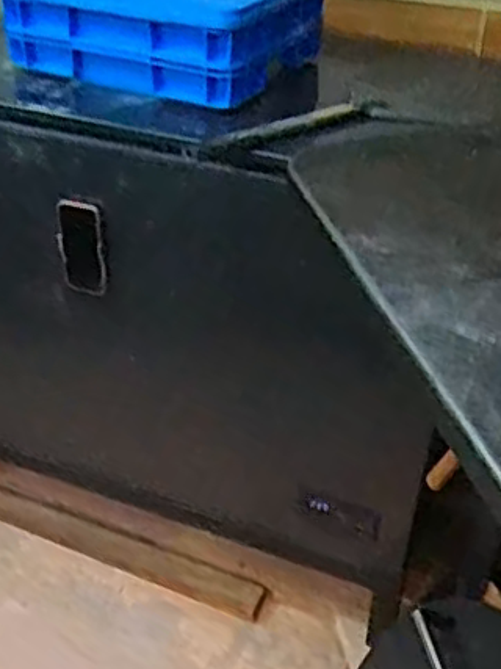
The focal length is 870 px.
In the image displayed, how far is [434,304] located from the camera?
727 millimetres

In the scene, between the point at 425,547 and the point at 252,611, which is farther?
the point at 252,611

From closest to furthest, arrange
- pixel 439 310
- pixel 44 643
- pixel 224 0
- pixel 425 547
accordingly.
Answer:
pixel 439 310, pixel 224 0, pixel 425 547, pixel 44 643

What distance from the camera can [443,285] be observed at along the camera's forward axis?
74.5cm

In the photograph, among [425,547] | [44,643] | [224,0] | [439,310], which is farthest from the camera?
[44,643]

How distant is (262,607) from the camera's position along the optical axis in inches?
72.02

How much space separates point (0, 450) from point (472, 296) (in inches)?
65.89

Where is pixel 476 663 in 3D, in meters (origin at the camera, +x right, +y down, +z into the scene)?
(0.354, 0.515, 1.349)

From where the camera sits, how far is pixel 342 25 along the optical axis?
1.713 meters

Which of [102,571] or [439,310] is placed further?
[102,571]

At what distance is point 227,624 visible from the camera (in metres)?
1.807

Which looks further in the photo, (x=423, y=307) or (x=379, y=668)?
(x=379, y=668)

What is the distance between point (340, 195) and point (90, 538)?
1.346 metres

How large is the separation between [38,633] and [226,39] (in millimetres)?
1232

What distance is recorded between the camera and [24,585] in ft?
6.120

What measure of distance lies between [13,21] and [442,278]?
1.032m

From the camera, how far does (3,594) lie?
184.5 cm

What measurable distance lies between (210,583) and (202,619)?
91mm

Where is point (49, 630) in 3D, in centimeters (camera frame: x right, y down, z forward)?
(-42.5, 62.5, 178.2)

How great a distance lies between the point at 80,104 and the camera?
1.500m

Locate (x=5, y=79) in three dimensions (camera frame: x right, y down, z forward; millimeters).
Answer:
(-443, -459, 1577)

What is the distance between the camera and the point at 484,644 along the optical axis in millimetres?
1353

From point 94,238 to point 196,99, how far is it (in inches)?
11.79
